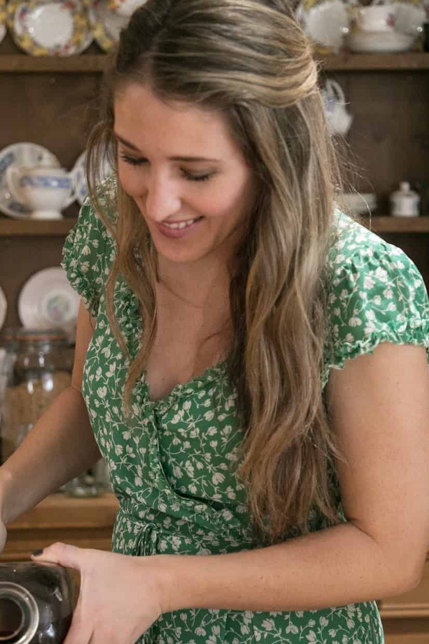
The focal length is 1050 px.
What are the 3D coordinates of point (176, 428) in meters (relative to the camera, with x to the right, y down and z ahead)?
(-0.04, 0.12, 1.20)

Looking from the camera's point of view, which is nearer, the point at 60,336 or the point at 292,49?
the point at 292,49

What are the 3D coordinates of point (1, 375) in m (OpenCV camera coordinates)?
(-0.53, 0.13, 2.61)

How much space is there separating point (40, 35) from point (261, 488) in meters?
1.93

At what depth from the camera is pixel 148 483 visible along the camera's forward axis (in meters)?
1.26

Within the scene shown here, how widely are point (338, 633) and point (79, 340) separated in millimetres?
544

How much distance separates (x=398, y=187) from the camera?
2.85 meters

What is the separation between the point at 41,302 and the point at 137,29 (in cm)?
178

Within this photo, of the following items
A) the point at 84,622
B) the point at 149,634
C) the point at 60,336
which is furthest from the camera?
the point at 60,336

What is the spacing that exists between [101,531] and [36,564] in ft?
4.57

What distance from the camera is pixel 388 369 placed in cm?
109

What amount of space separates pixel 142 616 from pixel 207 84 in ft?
1.71

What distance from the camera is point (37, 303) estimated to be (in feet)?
9.27

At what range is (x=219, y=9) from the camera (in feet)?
3.44

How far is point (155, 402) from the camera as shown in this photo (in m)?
1.23

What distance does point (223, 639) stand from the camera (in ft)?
4.09

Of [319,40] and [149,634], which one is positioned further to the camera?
[319,40]

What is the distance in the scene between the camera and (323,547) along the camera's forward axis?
1.12 meters

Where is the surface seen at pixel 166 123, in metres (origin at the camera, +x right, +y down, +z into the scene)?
(-0.05, -0.19, 1.04)

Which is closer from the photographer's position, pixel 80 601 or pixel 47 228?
pixel 80 601

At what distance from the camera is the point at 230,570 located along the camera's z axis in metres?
1.09

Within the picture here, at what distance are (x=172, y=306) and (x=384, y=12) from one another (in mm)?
1615

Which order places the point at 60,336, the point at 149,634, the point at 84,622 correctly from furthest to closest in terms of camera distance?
the point at 60,336 > the point at 149,634 > the point at 84,622
